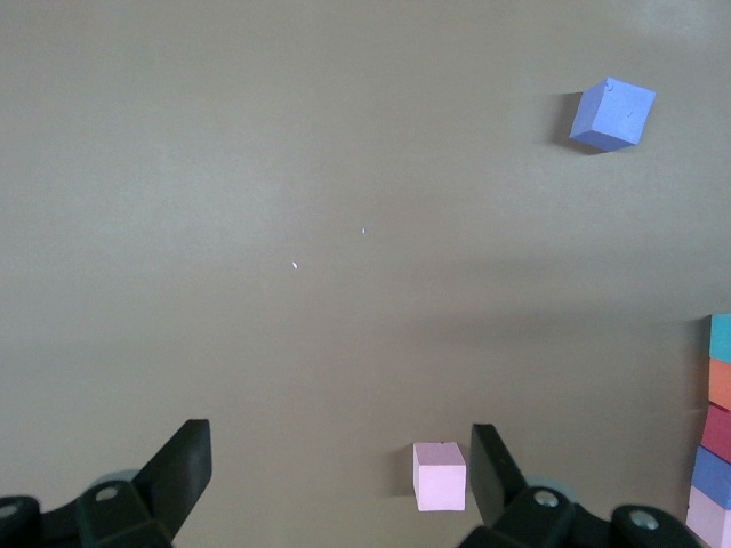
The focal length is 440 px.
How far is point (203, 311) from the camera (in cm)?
58.9
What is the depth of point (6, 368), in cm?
59.1
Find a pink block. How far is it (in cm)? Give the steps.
Location: (441, 475)
Edge pixels: (439, 442), (439, 510)
Apparent size = 510 − 442 = 68 px
Real size ≈ 8.5 cm
Depth = focal length × real size ÷ apparent size = 440 × 8.5 ÷ 68 = 55.0 cm
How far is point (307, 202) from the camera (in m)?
0.57
